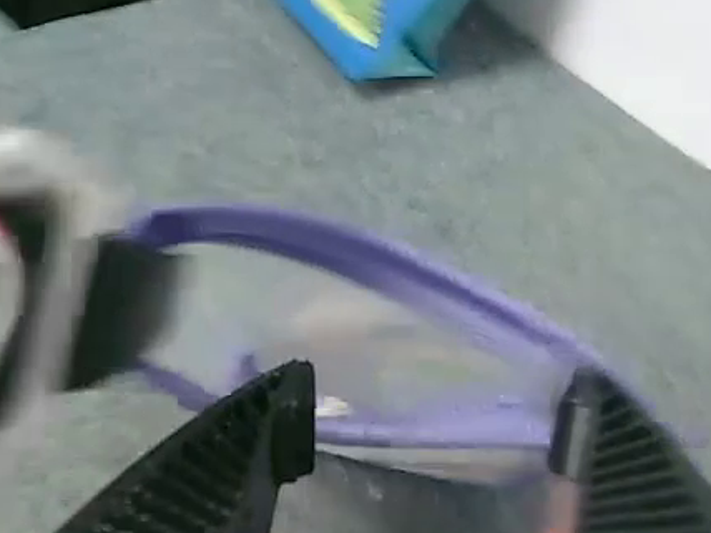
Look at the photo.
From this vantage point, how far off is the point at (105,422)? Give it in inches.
13.6 inches

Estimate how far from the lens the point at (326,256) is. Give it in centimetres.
16.6 centimetres

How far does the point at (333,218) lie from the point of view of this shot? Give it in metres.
0.433 metres

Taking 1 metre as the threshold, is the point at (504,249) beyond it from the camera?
no

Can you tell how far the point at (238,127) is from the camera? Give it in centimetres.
47.9 centimetres

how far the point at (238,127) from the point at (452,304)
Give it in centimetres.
34.5 centimetres

